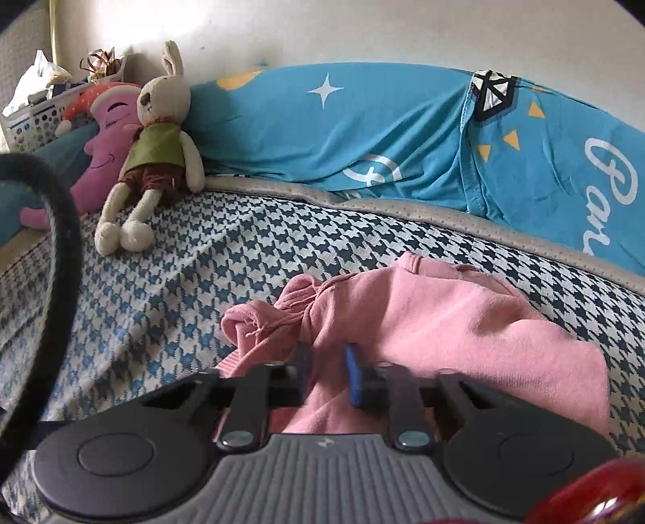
**Give me the range from the camera to the blue quilt at 362,133. (Unit: cm)**
The camera is 32.6 cm from the blue quilt at 362,133.

**Camera distance of the stuffed rabbit at 155,148? (Unit: cm)**
Roughly 36.6 cm.

**For this image, determine the depth of the purple moon cushion at 100,148. (Unit: cm)**
Close to 40.3 cm.

**the camera and pixel 434,393 more than 10 cm apart? Reply YES or NO.**
NO.

**Quick sanity check: pixel 507,59 more than 16 cm out from the camera? Reply YES or NO.**
YES.

